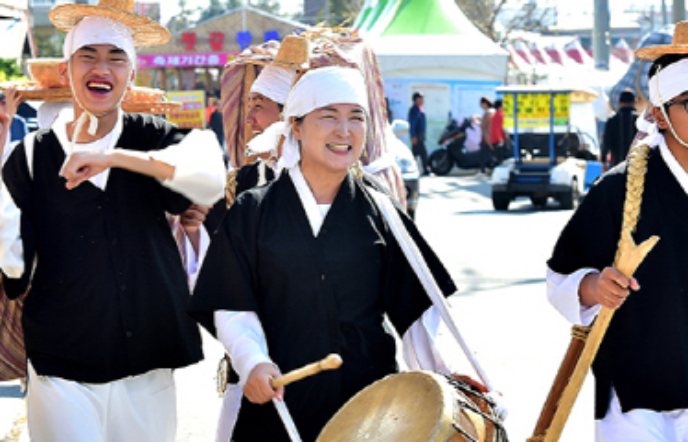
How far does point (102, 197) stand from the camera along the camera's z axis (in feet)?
16.3

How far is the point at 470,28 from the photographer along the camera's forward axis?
3981 centimetres

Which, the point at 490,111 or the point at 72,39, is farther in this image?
the point at 490,111

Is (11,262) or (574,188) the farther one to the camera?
(574,188)

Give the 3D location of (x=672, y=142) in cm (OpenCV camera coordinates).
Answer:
(101, -24, 476)

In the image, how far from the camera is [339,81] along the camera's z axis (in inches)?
183

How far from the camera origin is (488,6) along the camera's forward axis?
77742 mm

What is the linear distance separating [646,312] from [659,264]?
15cm

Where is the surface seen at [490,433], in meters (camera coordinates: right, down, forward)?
(0.40, 0.58, 4.17)

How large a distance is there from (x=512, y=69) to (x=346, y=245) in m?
47.6

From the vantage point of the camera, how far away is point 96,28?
5.04m

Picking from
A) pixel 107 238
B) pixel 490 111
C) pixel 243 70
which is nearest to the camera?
pixel 107 238

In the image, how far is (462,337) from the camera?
462cm

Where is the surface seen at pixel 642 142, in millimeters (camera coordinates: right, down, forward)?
(935, -244, 4840)

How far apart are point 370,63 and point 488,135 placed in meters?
28.4

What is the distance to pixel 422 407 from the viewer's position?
4.10 metres

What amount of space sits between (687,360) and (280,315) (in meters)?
1.22

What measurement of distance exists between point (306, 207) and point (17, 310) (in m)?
1.29

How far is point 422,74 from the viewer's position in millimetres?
37847

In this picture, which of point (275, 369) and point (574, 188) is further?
point (574, 188)

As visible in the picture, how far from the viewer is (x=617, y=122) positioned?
1893 centimetres

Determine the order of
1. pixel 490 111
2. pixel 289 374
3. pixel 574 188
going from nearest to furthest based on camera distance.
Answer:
pixel 289 374
pixel 574 188
pixel 490 111

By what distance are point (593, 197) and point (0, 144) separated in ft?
6.09
